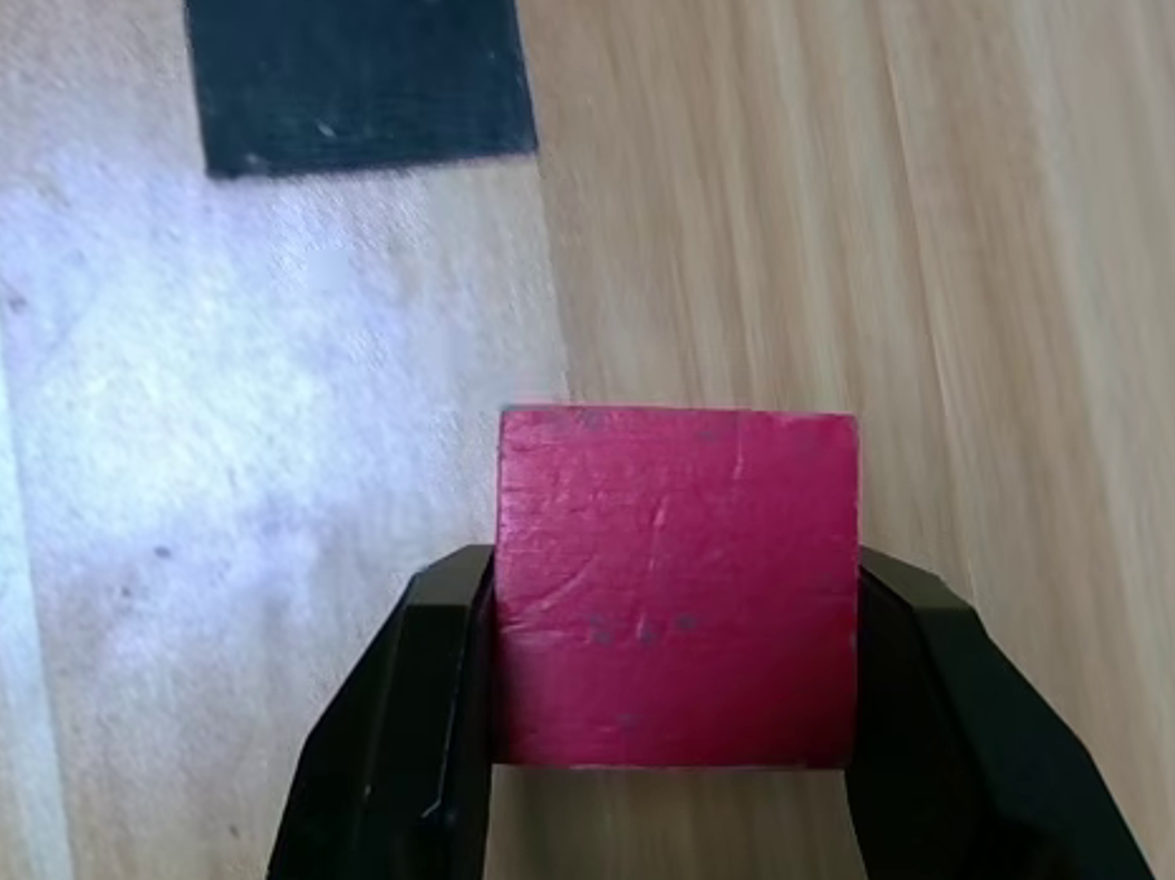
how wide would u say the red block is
4.3cm.
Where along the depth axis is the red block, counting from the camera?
11.4cm.
